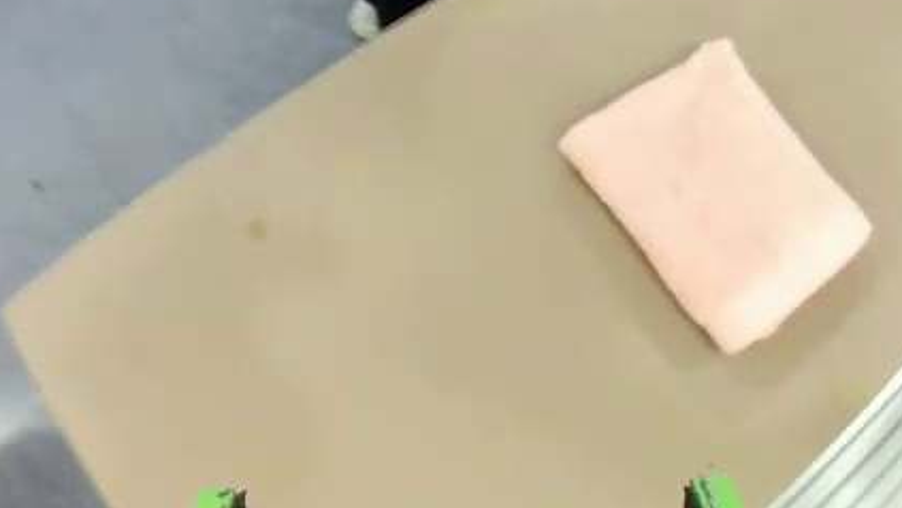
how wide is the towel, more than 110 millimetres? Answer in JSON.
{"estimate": true}
